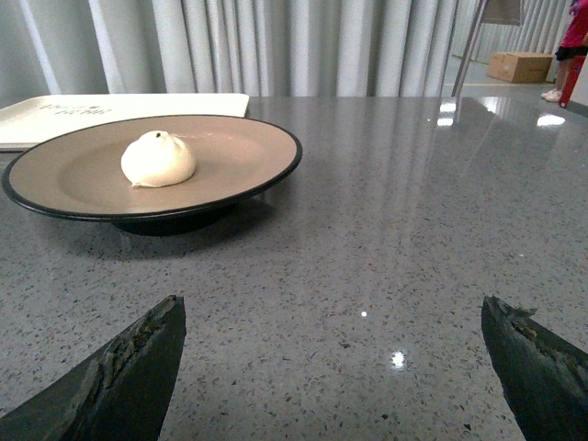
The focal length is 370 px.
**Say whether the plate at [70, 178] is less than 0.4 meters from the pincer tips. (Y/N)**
Y

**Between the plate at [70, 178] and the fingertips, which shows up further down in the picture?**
the fingertips

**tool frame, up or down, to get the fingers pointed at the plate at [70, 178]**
down

